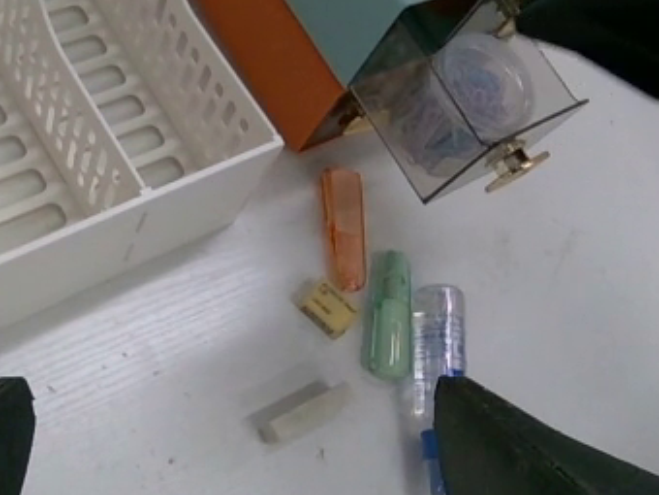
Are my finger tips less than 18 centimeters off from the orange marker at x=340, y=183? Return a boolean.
false
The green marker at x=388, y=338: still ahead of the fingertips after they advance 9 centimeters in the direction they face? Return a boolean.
true
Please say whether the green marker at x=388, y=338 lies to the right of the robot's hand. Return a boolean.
true
